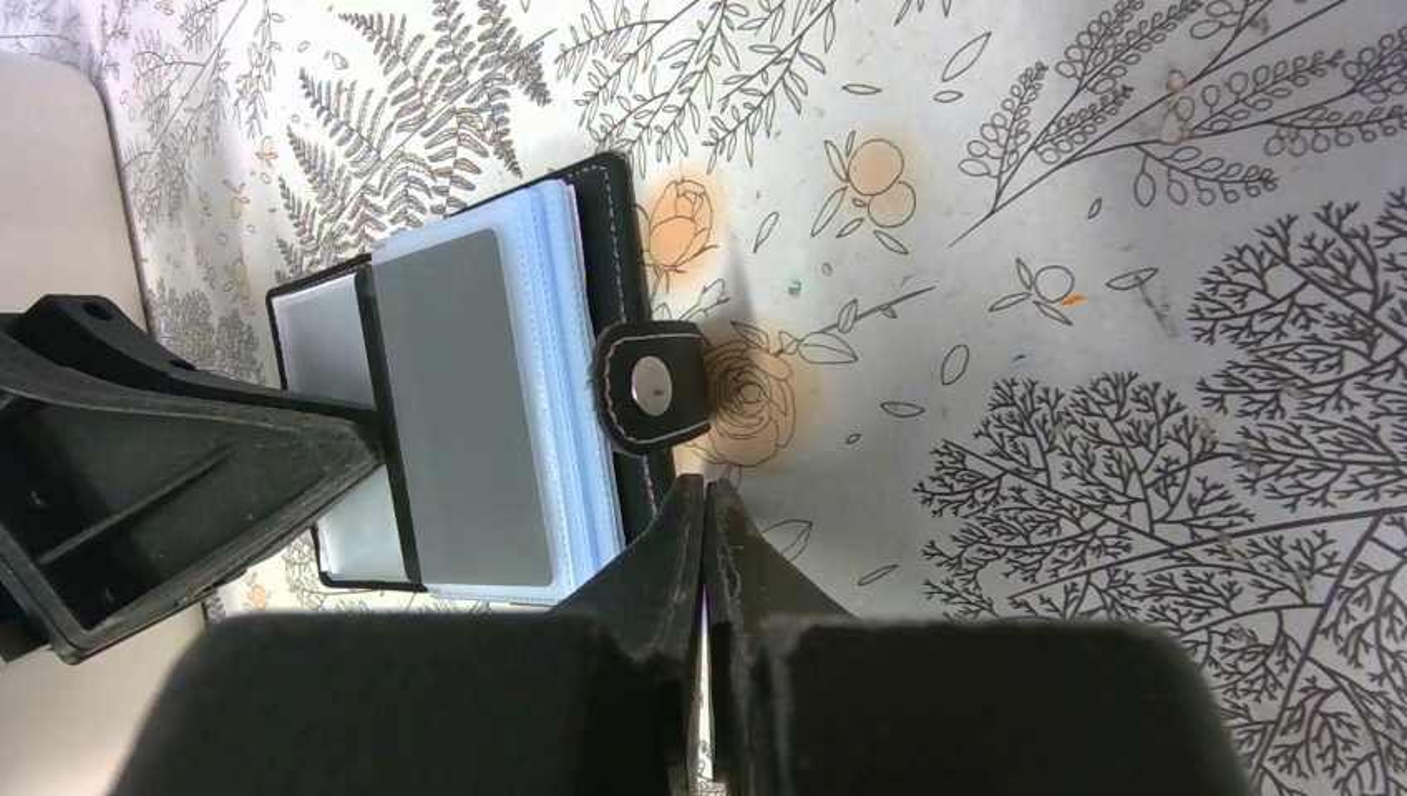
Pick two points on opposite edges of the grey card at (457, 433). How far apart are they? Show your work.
Physical span ~ 8.7 cm
Edges: (425, 249), (483, 582)
Span in pixels = sqrt((483 - 425)**2 + (582 - 249)**2) = 338 px
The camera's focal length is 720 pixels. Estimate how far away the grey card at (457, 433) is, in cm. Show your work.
Depth = focal length * physical span / span in pixels = 720 * 8.7 / 338 = 18.5 cm
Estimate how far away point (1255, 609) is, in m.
0.102
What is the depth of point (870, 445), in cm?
13.3
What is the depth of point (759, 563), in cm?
9.6
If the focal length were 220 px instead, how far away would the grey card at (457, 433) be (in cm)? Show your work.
Depth = focal length * physical span / span in pixels = 220 * 8.7 / 338 = 5.7 cm
